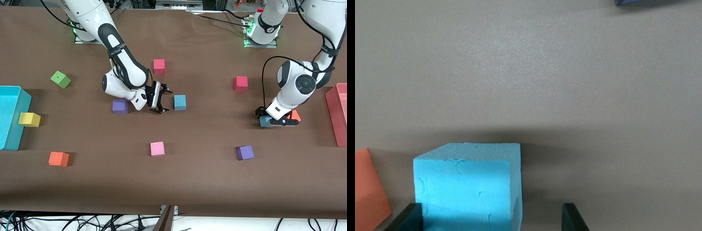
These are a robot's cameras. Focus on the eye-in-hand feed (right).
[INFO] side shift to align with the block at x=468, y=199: 1.2 cm to the left
